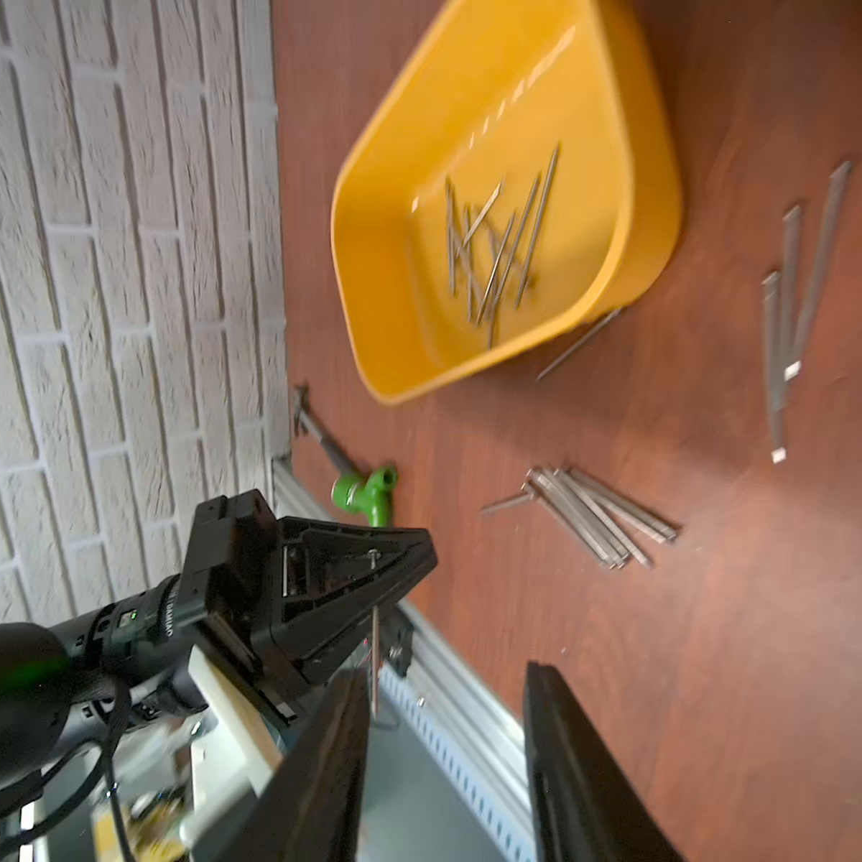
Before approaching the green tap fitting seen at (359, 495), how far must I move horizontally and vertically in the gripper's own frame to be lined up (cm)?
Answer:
left by 9.5, then down by 19.7
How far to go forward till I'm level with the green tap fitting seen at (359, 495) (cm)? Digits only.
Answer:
35.2
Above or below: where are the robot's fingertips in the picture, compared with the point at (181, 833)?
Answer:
above
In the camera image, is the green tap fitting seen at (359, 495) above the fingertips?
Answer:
yes
